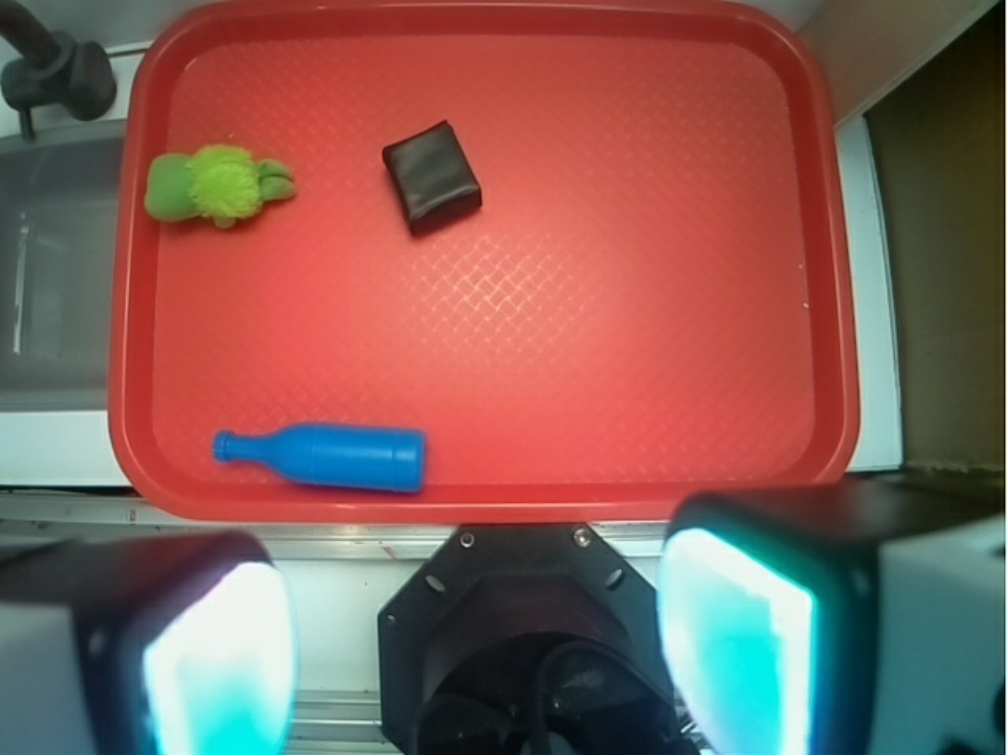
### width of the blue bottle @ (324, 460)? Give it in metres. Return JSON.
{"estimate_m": 0.031}

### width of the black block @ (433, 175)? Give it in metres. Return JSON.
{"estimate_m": 0.040}

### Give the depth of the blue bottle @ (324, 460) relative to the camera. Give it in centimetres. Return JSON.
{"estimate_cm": 25.7}

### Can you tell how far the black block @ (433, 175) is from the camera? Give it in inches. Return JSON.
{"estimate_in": 10.4}

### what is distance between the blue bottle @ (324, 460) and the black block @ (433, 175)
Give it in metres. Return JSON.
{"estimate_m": 0.154}

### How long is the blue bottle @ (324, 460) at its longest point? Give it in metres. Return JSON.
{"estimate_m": 0.109}

